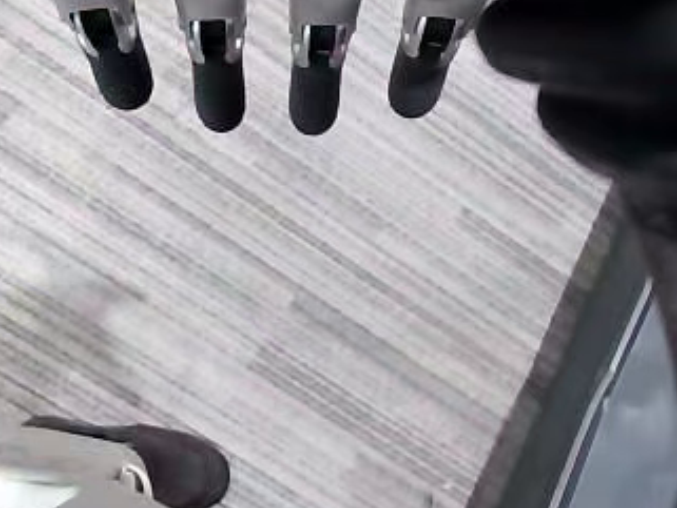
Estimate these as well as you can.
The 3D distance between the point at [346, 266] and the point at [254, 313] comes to 11.1cm.
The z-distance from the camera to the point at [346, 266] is 67.0cm.
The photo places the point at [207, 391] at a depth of 59.3cm.
